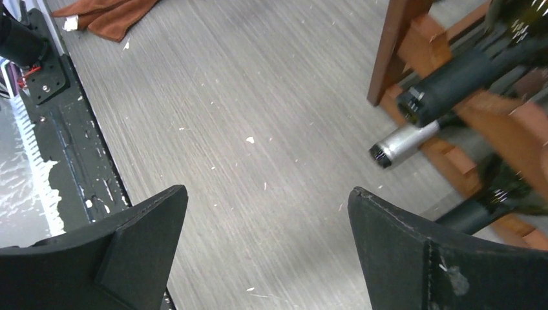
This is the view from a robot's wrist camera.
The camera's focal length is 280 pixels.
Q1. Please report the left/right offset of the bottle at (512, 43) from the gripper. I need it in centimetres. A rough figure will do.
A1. 16 cm to the right

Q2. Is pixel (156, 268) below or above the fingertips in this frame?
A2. below

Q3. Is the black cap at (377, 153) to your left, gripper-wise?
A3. no

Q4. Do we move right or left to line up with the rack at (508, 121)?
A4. right

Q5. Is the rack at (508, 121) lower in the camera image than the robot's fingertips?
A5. no

